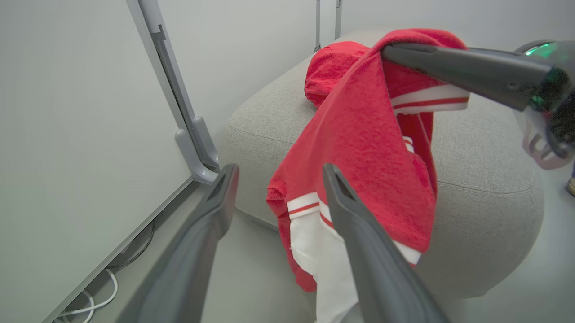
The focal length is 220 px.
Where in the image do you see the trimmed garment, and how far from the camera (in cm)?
(368, 147), 13.5 cm

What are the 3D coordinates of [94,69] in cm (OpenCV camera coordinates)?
(-37.7, -16.9, 41.4)

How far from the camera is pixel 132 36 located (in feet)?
1.523

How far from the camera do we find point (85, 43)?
391 millimetres

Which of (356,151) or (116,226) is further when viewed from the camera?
(116,226)

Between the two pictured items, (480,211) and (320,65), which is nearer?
(480,211)

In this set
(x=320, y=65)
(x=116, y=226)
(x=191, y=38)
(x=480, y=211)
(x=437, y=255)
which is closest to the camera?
(x=480, y=211)

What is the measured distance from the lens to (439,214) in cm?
28.0

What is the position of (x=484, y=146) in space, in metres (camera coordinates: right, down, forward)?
(0.273, -0.011, 0.293)

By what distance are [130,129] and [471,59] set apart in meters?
0.607

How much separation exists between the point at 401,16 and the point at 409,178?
1401 mm

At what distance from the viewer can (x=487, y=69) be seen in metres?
0.103

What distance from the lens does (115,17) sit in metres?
0.425

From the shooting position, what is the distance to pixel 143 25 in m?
0.479

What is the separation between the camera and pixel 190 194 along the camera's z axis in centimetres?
76.1

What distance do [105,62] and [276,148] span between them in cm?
39.2

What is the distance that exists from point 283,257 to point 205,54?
0.622 metres

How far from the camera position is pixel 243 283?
518mm
